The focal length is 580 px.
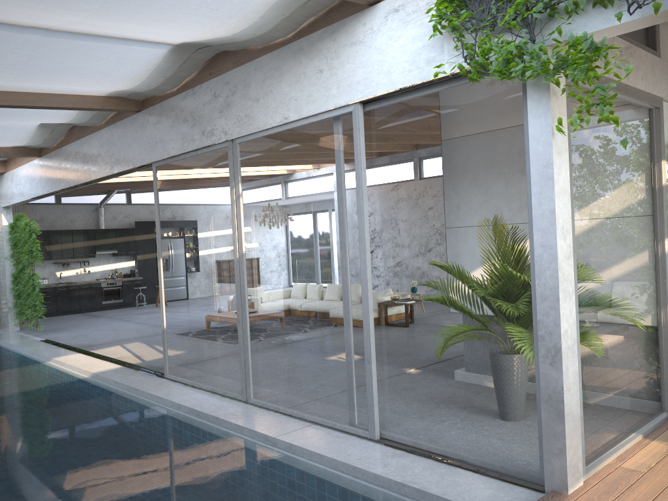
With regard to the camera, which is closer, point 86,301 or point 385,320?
point 385,320

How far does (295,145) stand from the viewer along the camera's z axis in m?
5.24

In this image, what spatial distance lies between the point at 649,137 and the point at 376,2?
2.47 metres

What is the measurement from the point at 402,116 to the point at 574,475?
2733 millimetres

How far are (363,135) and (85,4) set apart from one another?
221cm

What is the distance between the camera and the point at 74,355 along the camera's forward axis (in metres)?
9.31

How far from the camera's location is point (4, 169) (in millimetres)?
12335

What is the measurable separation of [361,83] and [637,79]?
83.0 inches

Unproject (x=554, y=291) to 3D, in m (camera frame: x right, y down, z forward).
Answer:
(1.33, 0.25, 3.50)

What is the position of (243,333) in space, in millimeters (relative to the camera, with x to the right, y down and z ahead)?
(-936, 862, 5995)

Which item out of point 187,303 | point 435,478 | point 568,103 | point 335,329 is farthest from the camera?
point 187,303

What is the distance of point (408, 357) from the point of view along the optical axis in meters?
4.50

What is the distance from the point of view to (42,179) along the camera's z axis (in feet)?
34.6

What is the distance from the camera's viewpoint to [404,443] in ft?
15.0

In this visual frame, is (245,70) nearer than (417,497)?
No

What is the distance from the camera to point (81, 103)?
22.9ft

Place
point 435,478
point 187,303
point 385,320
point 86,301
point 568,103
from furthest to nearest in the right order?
point 86,301
point 187,303
point 385,320
point 435,478
point 568,103

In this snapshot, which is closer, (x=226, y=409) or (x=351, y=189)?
(x=351, y=189)

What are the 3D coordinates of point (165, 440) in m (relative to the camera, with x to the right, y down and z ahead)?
(-1.50, 1.69, 5.15)

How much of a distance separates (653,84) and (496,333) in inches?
99.0

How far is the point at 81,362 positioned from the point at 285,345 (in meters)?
4.72

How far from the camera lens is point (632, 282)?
14.5ft

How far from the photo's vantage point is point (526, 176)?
12.1 ft
